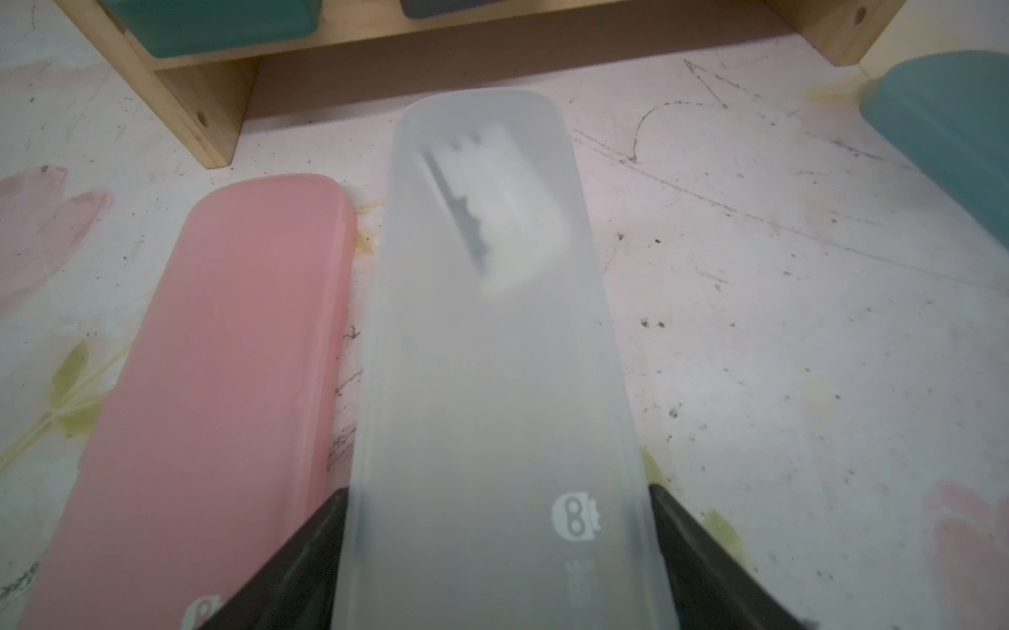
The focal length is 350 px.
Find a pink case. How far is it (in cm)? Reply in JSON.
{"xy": [201, 480], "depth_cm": 11.4}
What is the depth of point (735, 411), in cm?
12.9
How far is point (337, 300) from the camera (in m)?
0.149
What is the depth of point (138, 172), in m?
0.207
